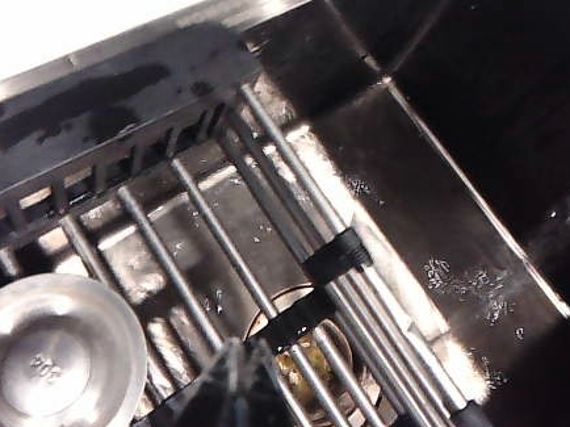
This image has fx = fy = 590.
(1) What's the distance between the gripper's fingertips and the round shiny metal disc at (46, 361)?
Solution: 206 millimeters
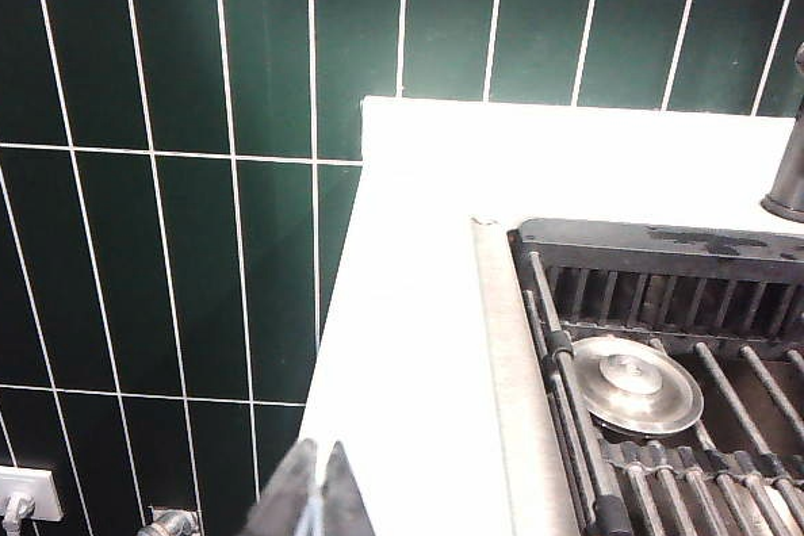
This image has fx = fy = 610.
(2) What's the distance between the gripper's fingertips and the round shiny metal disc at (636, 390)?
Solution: 330 millimeters
